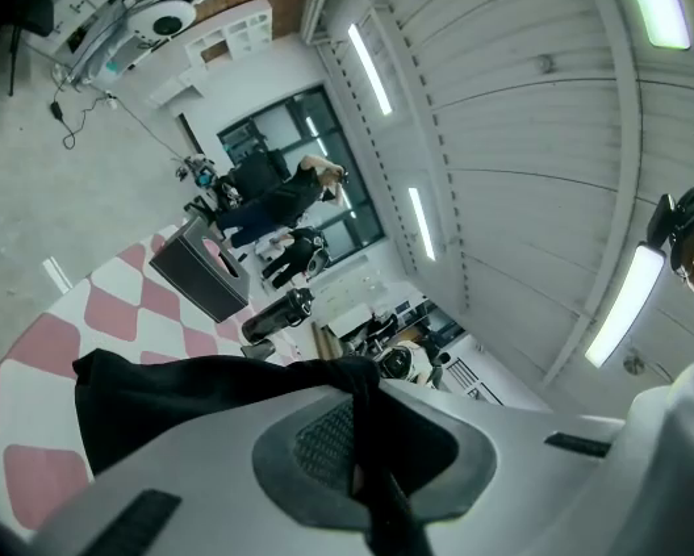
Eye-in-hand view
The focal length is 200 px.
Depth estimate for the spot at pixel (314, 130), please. 3.25 m from the camera.
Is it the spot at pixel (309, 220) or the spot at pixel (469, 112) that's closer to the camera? The spot at pixel (469, 112) is nearer.
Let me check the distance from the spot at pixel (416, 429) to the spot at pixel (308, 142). Somewhere around 4.24 m.
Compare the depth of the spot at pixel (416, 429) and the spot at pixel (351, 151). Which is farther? The more distant is the spot at pixel (351, 151).
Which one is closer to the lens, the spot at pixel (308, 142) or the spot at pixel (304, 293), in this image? The spot at pixel (304, 293) is closer.
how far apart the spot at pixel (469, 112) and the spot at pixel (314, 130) Best guess: 2.85 m.
